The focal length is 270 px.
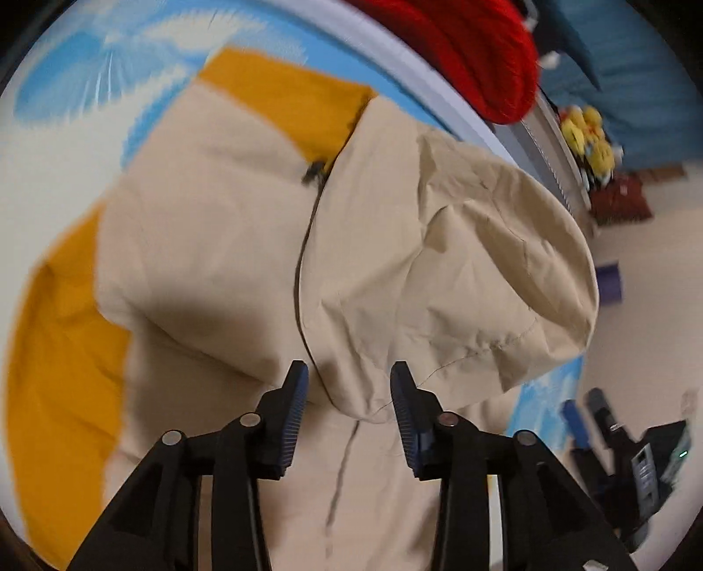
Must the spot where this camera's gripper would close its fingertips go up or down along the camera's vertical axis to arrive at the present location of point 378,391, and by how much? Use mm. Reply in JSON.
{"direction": "down", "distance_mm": 45}

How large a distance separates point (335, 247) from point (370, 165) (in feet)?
0.305

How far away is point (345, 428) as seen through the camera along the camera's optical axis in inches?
8.51

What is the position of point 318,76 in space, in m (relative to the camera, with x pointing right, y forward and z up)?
(-0.037, 0.235, 0.257)

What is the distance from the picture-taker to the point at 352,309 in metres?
0.219

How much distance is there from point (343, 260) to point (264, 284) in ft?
0.225

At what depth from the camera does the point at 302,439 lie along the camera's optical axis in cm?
19.4

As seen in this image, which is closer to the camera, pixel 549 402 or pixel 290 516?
pixel 290 516

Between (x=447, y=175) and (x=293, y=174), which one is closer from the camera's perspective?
(x=293, y=174)

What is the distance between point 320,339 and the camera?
208mm

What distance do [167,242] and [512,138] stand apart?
89.5 centimetres

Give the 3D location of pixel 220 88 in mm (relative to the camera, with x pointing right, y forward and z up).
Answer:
(-122, 173, 196)

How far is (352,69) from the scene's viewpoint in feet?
0.936

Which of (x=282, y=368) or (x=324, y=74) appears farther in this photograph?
(x=324, y=74)

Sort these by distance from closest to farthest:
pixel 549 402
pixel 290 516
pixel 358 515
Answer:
pixel 290 516
pixel 358 515
pixel 549 402

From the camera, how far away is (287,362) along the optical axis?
196mm

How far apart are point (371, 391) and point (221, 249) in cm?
16.4

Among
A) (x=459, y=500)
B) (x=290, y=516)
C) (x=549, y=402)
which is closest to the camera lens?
(x=459, y=500)

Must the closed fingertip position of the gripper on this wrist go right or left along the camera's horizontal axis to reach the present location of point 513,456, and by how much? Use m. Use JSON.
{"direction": "right", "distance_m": 0.047}

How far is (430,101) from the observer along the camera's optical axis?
0.359 meters

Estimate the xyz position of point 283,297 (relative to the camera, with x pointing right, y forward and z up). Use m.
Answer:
(-0.051, 0.200, 0.000)

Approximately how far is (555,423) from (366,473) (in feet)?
2.546

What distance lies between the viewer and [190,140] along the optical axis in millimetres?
158

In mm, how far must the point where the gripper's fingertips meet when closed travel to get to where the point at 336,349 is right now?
82

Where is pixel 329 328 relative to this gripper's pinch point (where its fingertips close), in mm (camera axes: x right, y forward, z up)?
(-16, 82, 11)

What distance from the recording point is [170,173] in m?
0.146

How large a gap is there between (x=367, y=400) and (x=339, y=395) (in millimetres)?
25
